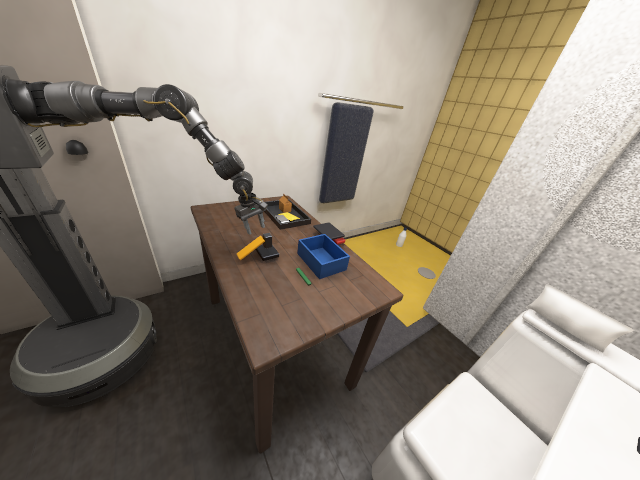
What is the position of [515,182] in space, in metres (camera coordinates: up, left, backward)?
(0.308, -1.049, -1.233)

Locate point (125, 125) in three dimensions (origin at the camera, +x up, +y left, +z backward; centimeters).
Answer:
(64.5, 109.6, -129.6)

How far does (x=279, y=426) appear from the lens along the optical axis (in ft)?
3.877

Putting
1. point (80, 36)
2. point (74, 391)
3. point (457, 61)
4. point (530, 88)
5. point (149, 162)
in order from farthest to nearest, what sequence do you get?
point (457, 61) > point (530, 88) > point (149, 162) > point (74, 391) > point (80, 36)

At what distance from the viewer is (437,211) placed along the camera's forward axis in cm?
286.7

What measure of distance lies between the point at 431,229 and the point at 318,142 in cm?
189.6

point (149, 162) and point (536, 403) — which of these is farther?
point (149, 162)

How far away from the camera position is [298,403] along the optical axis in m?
1.280

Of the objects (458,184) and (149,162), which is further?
(458,184)

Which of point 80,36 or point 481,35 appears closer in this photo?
point 80,36

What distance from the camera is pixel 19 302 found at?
1.345m

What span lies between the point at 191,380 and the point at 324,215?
70.07 inches

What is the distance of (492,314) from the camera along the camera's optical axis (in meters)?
1.443

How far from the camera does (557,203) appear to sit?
1.115m

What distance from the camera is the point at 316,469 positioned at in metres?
1.065

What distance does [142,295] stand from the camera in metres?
1.725

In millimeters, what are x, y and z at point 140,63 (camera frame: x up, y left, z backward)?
(926, 941, -1205)

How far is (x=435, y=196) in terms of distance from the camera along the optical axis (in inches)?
112.22

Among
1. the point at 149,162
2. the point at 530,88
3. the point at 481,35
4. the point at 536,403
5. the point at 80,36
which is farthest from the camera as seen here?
the point at 481,35

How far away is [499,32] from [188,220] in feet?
10.295

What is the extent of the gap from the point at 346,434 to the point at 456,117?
2.982 meters

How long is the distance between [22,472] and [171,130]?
1.722m

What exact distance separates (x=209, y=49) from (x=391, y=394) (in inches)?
90.15
